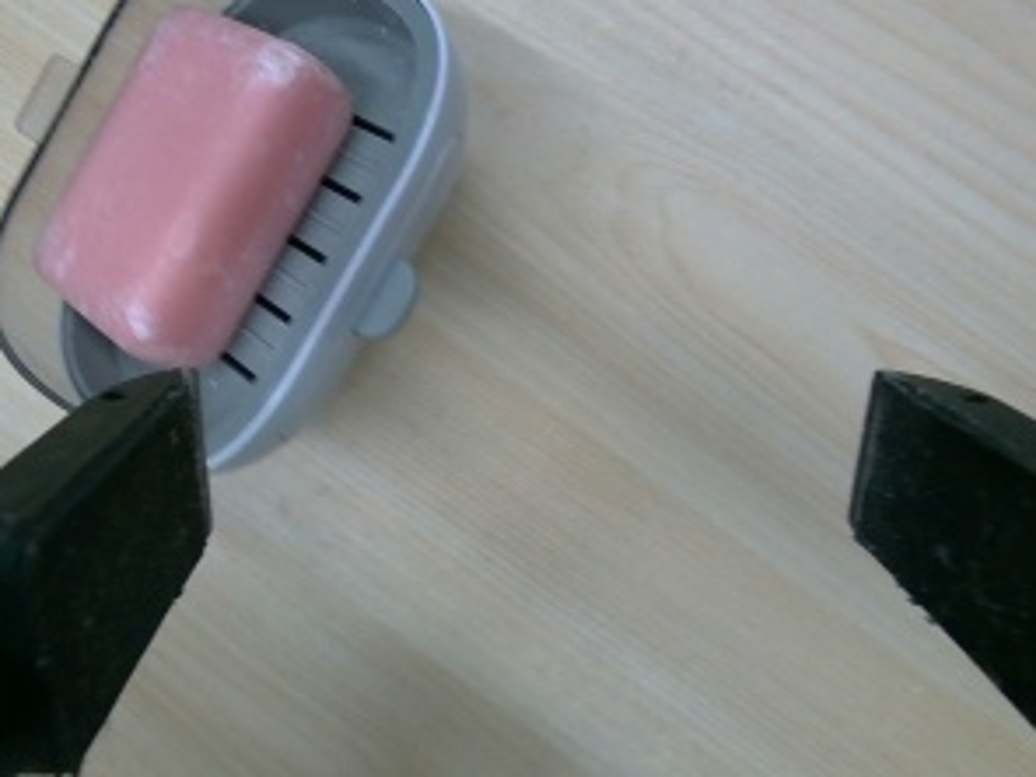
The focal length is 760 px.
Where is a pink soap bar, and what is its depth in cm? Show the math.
Pixel: (194, 180)
Edge pixels: (109, 333), (274, 40)
Apparent size = √((274 - 109)² + (333 - 40)²) = 336 px
Actual size ≈ 7.7 cm
Distance from the camera = focal length × actual size / apparent size = 760 × 7.7 / 336 = 17.4 cm
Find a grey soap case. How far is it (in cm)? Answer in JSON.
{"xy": [334, 299], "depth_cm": 18.3}
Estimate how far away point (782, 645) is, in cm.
21.9
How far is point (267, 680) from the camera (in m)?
0.230
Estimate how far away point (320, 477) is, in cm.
22.8
